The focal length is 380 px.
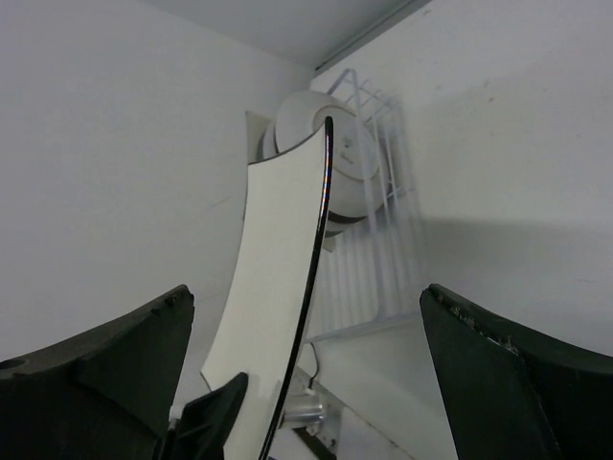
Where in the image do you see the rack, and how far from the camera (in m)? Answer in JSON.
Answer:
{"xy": [383, 259], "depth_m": 0.621}

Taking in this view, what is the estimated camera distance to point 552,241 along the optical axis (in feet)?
1.27

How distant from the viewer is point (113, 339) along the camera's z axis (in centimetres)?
9.0

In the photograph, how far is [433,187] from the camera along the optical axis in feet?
1.79

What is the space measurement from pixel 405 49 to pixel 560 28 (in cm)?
28.2

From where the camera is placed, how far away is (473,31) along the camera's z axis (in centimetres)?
52.3

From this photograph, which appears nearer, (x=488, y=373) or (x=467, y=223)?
(x=488, y=373)

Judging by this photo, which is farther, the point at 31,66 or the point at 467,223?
the point at 31,66

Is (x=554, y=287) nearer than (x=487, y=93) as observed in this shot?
Yes

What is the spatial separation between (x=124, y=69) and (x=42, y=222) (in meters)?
0.39

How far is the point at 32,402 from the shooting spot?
6.2cm

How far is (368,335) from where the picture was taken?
0.63 m

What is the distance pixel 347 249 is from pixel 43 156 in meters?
0.67

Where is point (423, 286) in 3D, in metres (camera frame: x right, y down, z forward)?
(0.160, 0.076, 0.534)

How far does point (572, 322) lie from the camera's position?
0.36m

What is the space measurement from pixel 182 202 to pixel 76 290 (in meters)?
0.30

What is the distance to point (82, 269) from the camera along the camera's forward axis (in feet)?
2.72

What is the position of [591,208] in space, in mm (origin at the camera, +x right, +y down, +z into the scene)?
(270, -23, 359)
